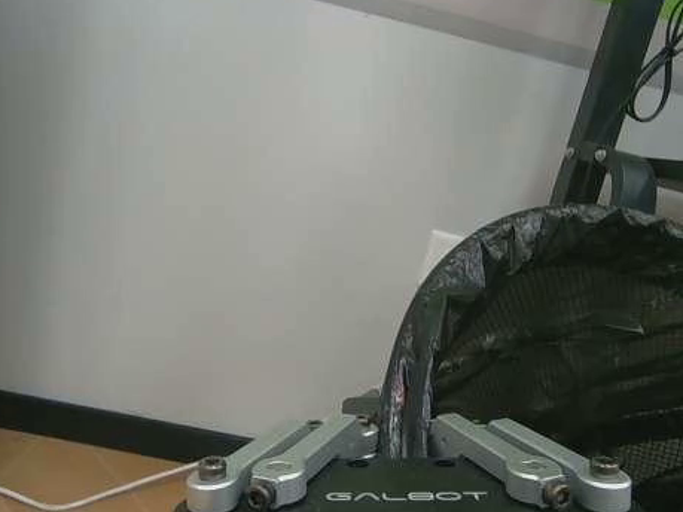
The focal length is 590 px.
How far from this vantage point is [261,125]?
0.79m

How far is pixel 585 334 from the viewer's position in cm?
25.7

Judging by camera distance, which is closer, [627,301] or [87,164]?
[627,301]

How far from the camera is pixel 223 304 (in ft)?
2.78

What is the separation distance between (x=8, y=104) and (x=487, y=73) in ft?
2.08

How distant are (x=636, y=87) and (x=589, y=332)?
44.8 centimetres

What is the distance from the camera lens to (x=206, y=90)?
2.567ft

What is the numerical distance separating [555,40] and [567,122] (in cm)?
10.8

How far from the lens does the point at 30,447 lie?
84.3 centimetres

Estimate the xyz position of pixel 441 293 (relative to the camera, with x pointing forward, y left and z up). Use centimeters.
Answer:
(20.8, -3.6, -1.4)

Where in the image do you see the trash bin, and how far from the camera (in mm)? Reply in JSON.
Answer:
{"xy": [624, 401], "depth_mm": 254}

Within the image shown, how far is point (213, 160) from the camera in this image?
802 millimetres

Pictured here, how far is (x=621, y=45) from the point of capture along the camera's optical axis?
0.64 metres

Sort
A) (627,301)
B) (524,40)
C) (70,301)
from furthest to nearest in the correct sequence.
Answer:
(70,301)
(524,40)
(627,301)

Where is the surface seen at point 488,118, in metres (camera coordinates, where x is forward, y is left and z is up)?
(0.791, -0.200, 0.186)

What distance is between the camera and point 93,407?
879 mm

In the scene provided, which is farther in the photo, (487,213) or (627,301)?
(487,213)

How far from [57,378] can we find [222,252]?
31.8 centimetres
